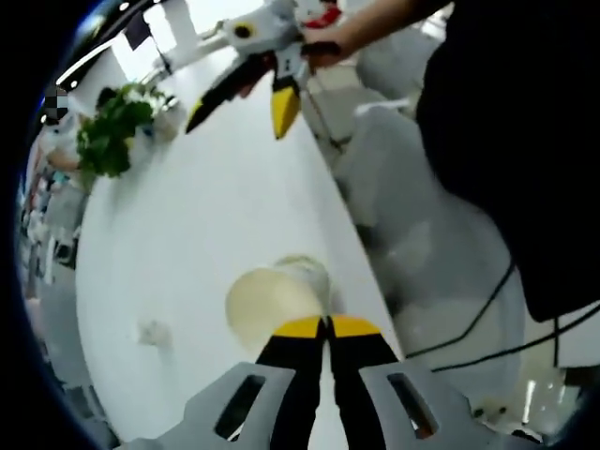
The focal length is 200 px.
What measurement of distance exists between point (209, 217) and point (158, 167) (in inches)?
12.87

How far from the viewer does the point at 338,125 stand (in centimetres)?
90.8

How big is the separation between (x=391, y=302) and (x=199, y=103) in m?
0.413

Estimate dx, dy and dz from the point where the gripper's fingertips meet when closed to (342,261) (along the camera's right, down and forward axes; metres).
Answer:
(0.036, -0.003, 0.179)

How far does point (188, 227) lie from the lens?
345 mm

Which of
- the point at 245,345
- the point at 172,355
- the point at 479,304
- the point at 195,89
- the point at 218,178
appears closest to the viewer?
the point at 245,345

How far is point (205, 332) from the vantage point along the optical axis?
0.884ft

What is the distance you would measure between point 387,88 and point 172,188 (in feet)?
3.715

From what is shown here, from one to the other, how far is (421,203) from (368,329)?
220mm

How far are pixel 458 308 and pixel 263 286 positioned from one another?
0.760 ft

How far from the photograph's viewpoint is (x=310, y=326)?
96 mm

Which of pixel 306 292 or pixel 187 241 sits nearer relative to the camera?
pixel 306 292

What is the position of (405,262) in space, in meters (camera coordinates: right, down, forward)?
(0.130, 0.050, 0.284)

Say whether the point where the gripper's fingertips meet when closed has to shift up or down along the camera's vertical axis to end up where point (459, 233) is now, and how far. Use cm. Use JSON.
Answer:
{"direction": "up", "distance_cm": 4.6}

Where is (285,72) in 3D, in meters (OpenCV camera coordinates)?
(-0.035, -0.156, 0.150)

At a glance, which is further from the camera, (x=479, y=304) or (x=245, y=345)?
(x=479, y=304)

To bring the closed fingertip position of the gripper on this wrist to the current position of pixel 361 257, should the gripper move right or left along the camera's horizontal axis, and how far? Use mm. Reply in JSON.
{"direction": "right", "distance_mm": 66}

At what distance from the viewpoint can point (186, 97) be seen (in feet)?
1.956

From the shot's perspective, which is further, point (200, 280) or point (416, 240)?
point (200, 280)

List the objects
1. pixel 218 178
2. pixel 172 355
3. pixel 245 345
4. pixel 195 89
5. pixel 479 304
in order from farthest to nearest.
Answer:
1. pixel 195 89
2. pixel 218 178
3. pixel 172 355
4. pixel 479 304
5. pixel 245 345

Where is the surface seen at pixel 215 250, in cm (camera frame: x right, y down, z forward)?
(-19.0, 3.7, 32.3)

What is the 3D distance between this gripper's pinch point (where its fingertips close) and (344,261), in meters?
0.183

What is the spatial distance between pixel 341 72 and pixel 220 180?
131.6 centimetres

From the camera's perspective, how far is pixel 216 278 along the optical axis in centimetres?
30.4

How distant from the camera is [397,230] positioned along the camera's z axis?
11.80 inches

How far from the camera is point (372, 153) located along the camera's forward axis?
0.292 metres

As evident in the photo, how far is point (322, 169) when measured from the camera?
0.368 m
